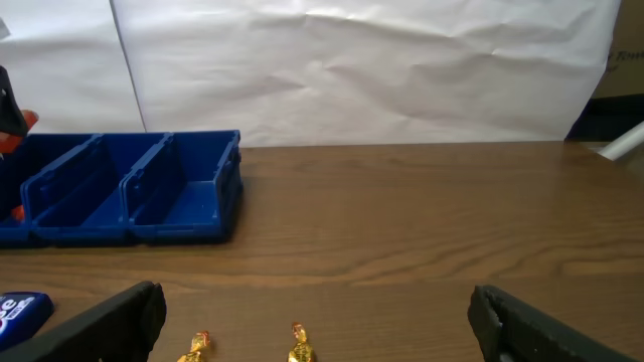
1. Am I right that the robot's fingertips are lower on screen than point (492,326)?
No.
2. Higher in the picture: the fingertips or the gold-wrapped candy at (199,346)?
The fingertips.
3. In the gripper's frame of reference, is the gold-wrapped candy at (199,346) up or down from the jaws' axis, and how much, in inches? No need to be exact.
6 inches down.
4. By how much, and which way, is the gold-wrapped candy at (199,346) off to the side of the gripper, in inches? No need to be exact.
4 inches to the left.
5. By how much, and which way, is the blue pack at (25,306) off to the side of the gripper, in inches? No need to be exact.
10 inches to the left.
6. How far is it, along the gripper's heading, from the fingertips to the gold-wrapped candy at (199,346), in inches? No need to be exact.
Around 4 inches.
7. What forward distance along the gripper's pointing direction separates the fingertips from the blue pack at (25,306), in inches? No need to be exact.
Around 5 inches.
